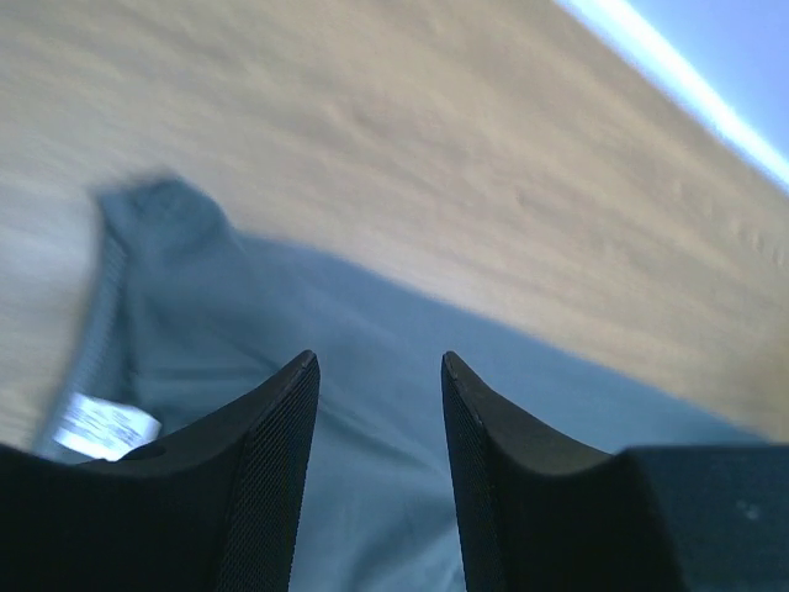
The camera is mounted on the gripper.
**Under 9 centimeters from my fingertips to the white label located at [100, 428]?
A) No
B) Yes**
A

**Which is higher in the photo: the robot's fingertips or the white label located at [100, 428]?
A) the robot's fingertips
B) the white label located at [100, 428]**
A

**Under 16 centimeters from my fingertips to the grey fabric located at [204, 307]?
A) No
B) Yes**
B

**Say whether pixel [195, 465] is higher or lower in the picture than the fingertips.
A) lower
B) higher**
A

